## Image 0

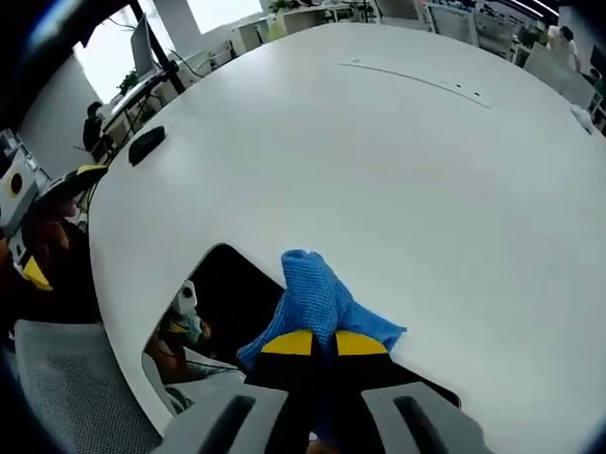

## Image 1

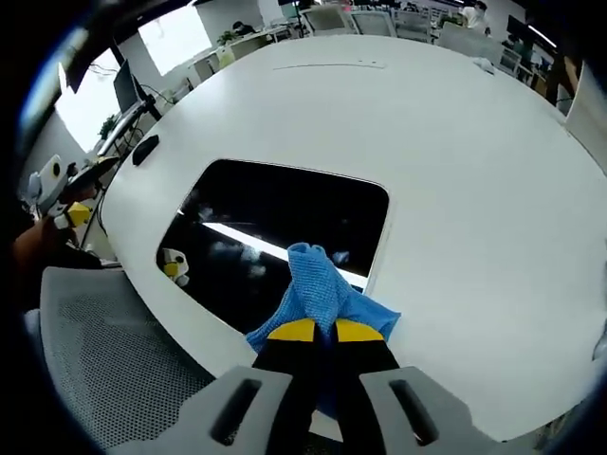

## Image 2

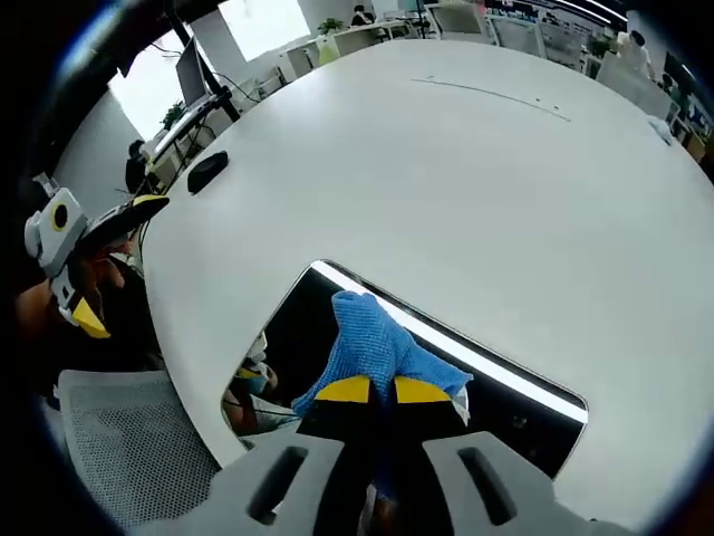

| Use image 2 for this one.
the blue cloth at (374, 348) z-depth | 9.9 cm. |
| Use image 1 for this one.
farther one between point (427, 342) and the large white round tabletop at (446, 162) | The large white round tabletop at (446, 162). |
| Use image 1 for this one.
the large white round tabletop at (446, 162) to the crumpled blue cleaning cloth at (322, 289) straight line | 18.6 cm. |
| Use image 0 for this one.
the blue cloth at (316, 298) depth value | 10.0 cm. |
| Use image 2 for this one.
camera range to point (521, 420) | 9.4 cm. |
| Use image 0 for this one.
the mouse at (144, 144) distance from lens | 33.2 cm. |
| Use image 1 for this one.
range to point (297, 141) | 22.1 cm. |
